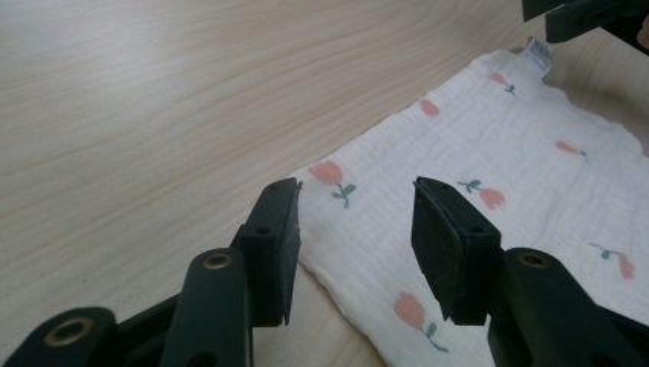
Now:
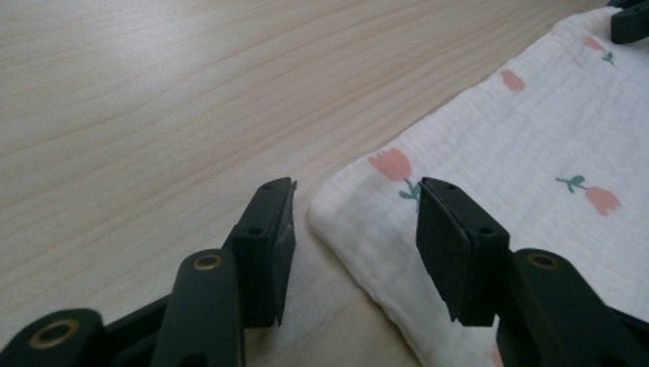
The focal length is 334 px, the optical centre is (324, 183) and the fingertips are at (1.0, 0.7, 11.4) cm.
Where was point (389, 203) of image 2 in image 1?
[323, 201]
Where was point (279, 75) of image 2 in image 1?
[241, 105]
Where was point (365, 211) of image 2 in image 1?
[304, 207]
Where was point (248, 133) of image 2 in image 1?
[216, 151]
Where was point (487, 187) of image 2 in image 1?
[402, 189]
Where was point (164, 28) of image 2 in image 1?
[149, 69]
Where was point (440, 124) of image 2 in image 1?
[367, 142]
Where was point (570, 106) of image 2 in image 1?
[474, 127]
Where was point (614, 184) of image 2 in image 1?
[503, 186]
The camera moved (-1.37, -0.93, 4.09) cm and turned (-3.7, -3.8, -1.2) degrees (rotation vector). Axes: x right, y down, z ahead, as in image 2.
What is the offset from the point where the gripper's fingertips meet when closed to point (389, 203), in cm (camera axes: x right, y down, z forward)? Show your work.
Match in image 1: (323, 201)
Lens distortion: small
Without the rotation = (323, 201) rotated by (3.7, 3.8, 1.2) degrees = (345, 180)
Parallax in x = 345 - 389 = -44 px
Pixels from centre = 345 - 324 = 21 px
Depth = (focal length * move right - pixels from centre * move ahead) / parallax = (334 * (-1.37) - 21 * 4.09) / (-44) = (-457.58 - 85.89) / (-44) = -543.47 / (-44) = 12.4 cm
Right of the camera = (x - centre x) * depth / focal length = (389 - 324) * 12.4 / 334 = 2.4 cm
Down from the camera = (y - centre y) * depth / focal length = (203 - 183) * 12.4 / 334 = 0.7 cm
Offset = (right, down, depth) - fingertips = (2.4, 0.7, 12.4) - (1.0, 0.7, 11.4) = (1.4, 0.0, 1.0) cm
Between the fingers? maybe
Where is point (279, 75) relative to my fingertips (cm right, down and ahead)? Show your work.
Match in image 1: (241, 105)
Lens distortion: small
Without the rotation = (241, 105) rotated by (3.7, 3.8, 1.2) degrees = (265, 82)
Parallax in x = 265 - 279 = -14 px
Pixels from centre = 265 - 324 = -59 px
Depth = (focal length * move right - pixels from centre * move ahead) / parallax = (334 * (-1.37) - (-59) * 4.09) / (-14) = (-457.58 - (-241.31)) / (-14) = -216.27 / (-14) = 15.4 cm
Right of the camera = (x - centre x) * depth / focal length = (279 - 324) * 15.4 / 334 = -2.1 cm
Down from the camera = (y - centre y) * depth / focal length = (75 - 183) * 15.4 / 334 = -5.0 cm
Offset = (right, down, depth) - fingertips = (-2.1, -5.0, 15.4) - (1.0, 0.7, 11.4) = (-3.1, -5.7, 4.0) cm
Between the fingers? no
